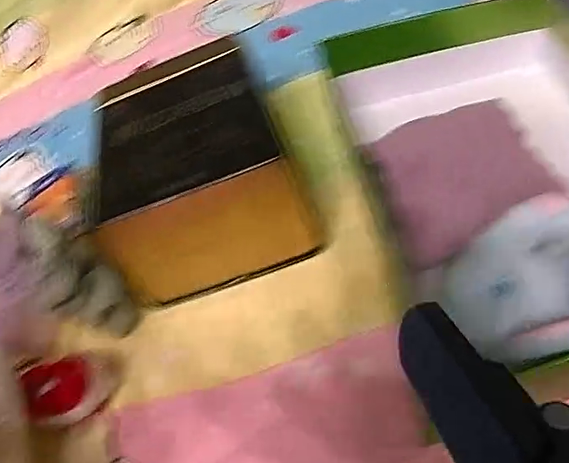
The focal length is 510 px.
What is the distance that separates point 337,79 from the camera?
1.251 feet

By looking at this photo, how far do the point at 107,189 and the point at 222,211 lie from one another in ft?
0.229

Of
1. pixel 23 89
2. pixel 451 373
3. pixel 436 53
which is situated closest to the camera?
pixel 451 373

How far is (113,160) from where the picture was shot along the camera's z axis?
301 mm

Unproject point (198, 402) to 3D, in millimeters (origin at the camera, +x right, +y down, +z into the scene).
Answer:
(-47, 101, 288)

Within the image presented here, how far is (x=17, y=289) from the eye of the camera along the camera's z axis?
31.1 cm

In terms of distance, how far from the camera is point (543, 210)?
0.704 feet

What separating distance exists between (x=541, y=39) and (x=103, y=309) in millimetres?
395

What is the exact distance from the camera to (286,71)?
0.458 metres

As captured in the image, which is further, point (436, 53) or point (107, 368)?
point (436, 53)

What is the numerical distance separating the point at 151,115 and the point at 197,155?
0.200 feet

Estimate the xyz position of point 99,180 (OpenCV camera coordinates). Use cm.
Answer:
(-11.1, -3.0, 29.4)

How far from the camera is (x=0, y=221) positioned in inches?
12.55

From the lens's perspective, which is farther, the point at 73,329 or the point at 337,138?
the point at 337,138

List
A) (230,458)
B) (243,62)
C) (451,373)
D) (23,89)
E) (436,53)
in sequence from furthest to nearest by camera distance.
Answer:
(23,89)
(436,53)
(243,62)
(230,458)
(451,373)

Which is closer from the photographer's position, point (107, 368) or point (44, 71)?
point (107, 368)

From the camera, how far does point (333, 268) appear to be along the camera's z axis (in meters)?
0.324

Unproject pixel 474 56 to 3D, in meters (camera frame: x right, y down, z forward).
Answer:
(0.158, -0.134, 0.378)

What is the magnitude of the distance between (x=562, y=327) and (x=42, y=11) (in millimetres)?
675

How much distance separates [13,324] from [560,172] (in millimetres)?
390

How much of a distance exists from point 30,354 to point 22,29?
48.2 cm

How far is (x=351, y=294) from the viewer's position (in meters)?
0.309

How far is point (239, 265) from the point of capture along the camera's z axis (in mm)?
326
